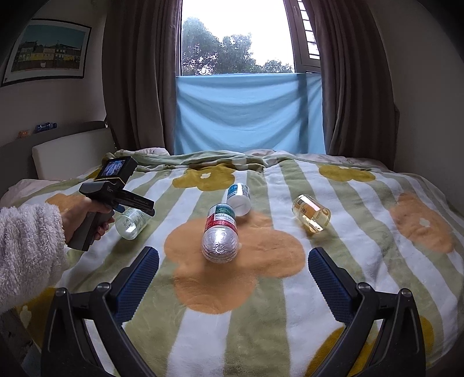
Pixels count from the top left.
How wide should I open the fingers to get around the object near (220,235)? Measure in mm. Around 60 millimetres.
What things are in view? Bed, drink cans, curtains, window, framed picture, gripper fingers
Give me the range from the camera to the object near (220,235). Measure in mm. Around 290 millimetres.
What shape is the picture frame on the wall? Rectangular
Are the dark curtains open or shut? The dark curtains are open.
